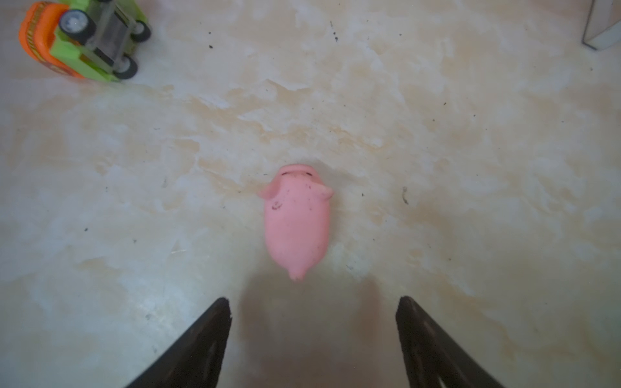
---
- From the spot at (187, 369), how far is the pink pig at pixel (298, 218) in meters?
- 0.056 m.
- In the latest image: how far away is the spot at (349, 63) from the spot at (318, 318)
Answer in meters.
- 0.139 m.
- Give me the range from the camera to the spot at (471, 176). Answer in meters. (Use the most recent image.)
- 0.128 m.
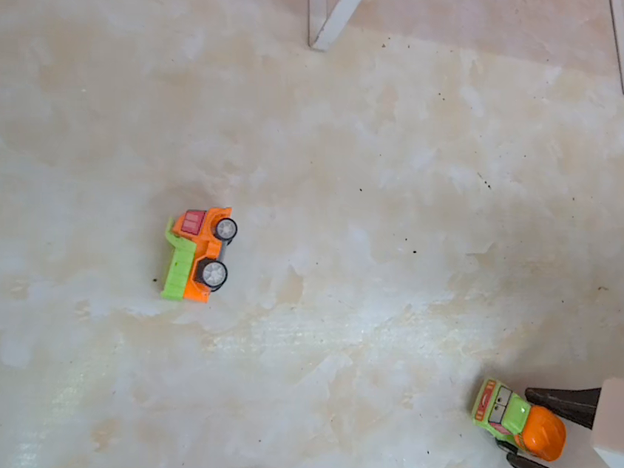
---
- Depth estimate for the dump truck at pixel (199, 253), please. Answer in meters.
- 0.258 m.
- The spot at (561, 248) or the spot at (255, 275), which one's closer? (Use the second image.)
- The spot at (255, 275).
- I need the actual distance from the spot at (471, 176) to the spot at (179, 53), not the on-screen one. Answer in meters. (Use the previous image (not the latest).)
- 0.187 m.
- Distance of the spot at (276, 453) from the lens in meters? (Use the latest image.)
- 0.280 m.
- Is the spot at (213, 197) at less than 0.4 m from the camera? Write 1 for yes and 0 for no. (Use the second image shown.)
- 1
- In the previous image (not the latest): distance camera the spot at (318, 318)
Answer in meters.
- 0.109 m.
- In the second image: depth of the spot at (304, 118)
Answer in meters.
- 0.315 m.
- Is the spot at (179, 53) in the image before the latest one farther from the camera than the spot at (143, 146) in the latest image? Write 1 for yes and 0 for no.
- 0
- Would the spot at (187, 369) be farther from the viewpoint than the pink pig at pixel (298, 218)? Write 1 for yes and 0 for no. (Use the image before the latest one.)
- 0
